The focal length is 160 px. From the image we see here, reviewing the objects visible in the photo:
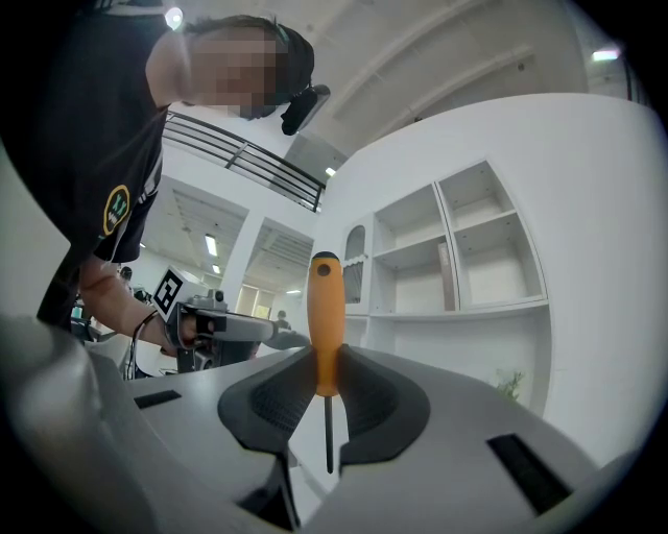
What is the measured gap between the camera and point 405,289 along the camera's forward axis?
2.833 ft

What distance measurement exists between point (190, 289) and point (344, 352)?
8.18 inches

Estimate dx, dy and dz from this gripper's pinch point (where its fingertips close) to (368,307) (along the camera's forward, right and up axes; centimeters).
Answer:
(63.6, 18.1, -13.5)

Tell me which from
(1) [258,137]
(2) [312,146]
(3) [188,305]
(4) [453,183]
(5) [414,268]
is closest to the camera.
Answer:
(3) [188,305]

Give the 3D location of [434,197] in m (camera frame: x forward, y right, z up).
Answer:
(0.727, 0.551, 0.385)

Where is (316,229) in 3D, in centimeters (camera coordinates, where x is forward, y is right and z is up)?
(224.2, -23.7, 56.0)

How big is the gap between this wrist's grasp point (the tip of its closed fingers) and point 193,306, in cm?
18.1

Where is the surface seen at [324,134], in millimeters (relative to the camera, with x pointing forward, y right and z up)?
(3048, -213, 3174)

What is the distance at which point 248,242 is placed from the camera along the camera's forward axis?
163.8cm

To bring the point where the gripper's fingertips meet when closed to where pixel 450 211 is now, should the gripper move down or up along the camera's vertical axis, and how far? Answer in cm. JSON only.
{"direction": "up", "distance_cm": 32.7}

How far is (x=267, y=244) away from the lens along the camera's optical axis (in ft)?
8.673

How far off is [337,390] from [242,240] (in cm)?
184.9

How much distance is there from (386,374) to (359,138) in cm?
521.6

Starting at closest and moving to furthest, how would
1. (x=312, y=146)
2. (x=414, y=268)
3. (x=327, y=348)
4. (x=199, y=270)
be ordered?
(x=327, y=348), (x=414, y=268), (x=312, y=146), (x=199, y=270)

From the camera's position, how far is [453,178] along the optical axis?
1.912 feet

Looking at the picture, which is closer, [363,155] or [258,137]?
[363,155]

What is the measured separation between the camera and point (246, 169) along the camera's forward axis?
184.0 centimetres

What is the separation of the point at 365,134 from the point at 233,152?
3.745 meters

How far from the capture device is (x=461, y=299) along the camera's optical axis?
1.438ft

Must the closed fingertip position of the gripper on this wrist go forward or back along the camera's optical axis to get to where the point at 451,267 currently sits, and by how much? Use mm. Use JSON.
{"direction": "forward", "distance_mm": 396}

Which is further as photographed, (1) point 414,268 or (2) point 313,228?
(2) point 313,228

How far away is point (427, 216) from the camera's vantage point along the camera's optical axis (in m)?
0.868

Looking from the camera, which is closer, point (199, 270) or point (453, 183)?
point (453, 183)

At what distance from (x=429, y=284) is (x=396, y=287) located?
0.679ft

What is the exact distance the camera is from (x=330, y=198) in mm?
2259

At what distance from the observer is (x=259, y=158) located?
197.3 centimetres

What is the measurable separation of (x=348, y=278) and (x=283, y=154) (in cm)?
277.9
